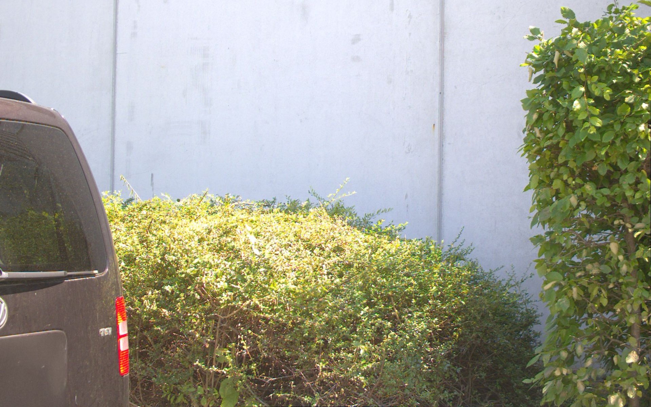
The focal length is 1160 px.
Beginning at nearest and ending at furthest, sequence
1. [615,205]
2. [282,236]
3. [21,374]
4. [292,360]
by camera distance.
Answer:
[21,374] → [615,205] → [292,360] → [282,236]

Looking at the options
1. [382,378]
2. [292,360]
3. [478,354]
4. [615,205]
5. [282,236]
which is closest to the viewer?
[615,205]

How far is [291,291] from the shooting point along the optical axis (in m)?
5.09

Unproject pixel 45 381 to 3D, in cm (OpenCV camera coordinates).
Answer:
(-97, 63, 405)

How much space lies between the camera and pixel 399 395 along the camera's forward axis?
4.84 metres

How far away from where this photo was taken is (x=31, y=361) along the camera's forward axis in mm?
3900

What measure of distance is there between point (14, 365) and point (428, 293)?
2.04 metres

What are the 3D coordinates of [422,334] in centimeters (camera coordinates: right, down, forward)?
(43, 58, 498)

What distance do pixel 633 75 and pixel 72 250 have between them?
2181 millimetres

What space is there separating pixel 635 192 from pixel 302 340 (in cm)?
151

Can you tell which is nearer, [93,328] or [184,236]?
[93,328]

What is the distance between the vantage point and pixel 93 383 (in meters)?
4.08

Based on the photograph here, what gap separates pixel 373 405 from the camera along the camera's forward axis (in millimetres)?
4804

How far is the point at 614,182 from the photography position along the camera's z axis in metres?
4.49

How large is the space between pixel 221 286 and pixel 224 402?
0.52 m

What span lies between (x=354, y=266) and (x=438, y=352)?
53 cm

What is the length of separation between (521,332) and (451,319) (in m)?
0.75

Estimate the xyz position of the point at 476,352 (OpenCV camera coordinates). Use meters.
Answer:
(0.77, 0.76, 5.83)

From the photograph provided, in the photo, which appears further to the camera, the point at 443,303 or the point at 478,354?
the point at 478,354

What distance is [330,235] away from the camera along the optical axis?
5.60m

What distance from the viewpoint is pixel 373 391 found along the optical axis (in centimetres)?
490

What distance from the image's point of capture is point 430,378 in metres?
5.14

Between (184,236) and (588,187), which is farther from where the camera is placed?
(184,236)
